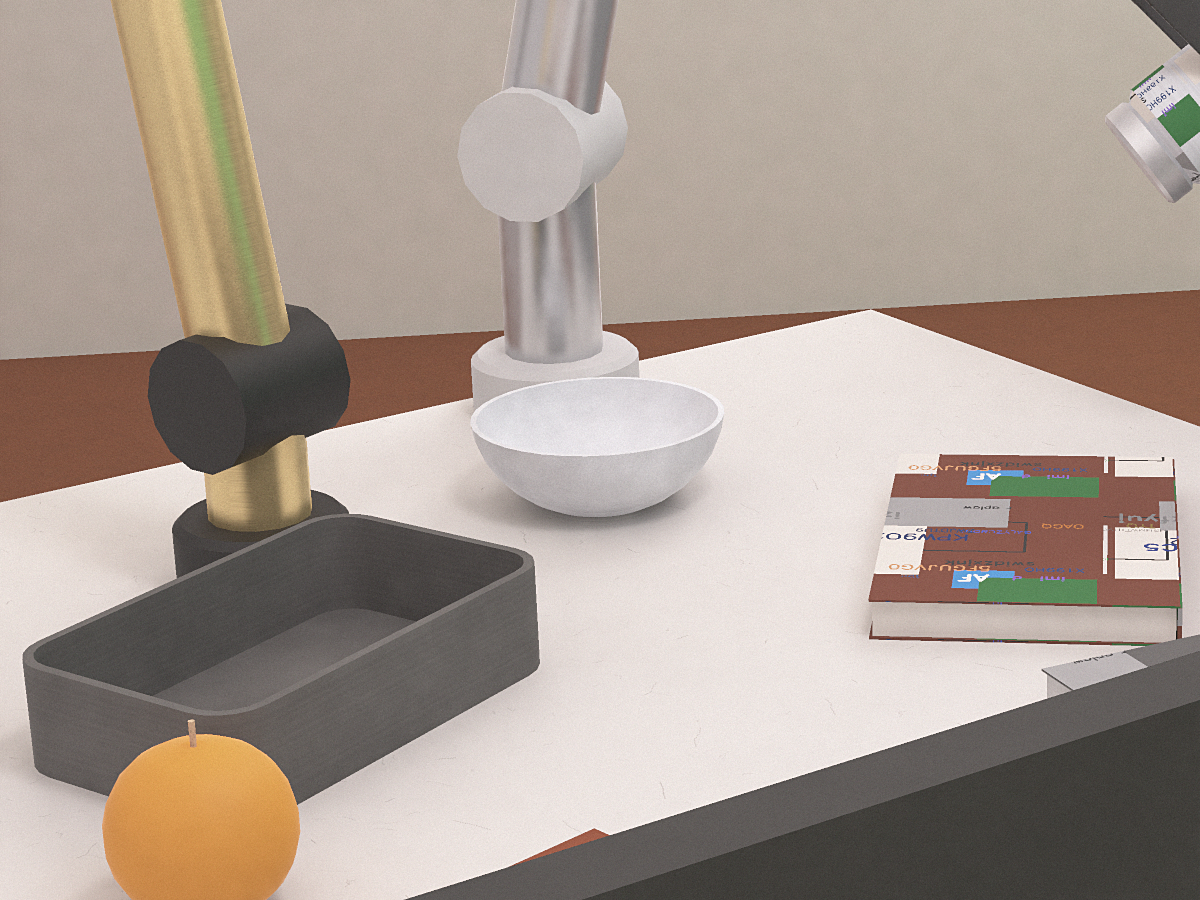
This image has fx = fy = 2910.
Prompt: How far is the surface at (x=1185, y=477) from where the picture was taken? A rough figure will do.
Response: 1.5 m.

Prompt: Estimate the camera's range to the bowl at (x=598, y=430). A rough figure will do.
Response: 1.6 m.

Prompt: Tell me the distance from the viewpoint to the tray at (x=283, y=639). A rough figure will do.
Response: 1.3 m.

